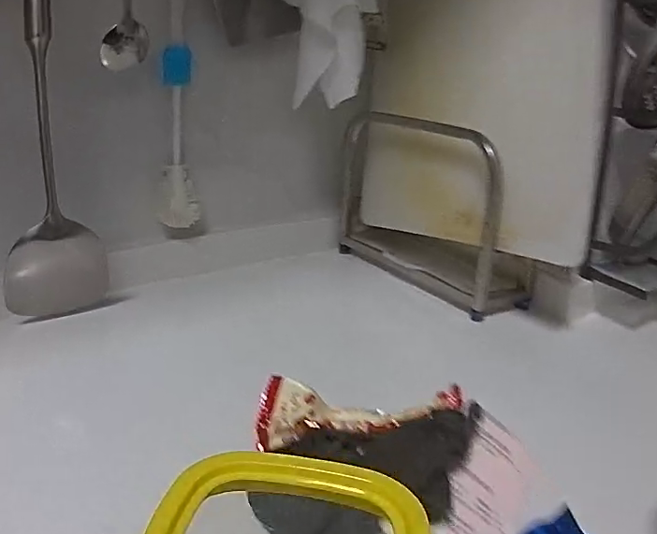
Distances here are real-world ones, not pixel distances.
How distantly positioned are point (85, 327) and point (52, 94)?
8.44 inches

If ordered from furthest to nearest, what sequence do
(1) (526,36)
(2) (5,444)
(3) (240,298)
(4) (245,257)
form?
(4) (245,257)
(3) (240,298)
(1) (526,36)
(2) (5,444)

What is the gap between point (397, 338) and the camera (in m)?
0.473

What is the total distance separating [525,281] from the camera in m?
0.549

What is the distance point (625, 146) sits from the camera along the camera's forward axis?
499 millimetres

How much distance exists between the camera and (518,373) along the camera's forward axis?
427mm

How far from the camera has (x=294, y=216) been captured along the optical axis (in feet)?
2.132

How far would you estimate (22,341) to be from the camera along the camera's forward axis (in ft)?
1.435

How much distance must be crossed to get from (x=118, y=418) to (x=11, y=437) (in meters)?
0.072

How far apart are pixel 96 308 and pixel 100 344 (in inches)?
3.14

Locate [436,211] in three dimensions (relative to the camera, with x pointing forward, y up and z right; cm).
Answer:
(55.0, 5.6, 10.4)

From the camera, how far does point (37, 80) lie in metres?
0.392

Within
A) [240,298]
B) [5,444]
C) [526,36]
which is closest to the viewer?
[5,444]

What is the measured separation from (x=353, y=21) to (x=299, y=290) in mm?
268

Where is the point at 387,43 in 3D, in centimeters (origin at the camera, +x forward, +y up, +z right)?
(60.1, 25.0, 6.7)

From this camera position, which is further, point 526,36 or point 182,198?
point 182,198

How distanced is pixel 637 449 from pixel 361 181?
0.410 metres

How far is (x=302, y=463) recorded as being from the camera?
130mm

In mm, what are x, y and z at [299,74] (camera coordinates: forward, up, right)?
(531, 187, -24)

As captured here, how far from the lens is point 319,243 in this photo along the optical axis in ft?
2.201

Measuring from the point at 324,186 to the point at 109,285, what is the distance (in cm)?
27.4

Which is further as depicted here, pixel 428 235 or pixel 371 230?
pixel 371 230

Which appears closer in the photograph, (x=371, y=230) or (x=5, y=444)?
(x=5, y=444)
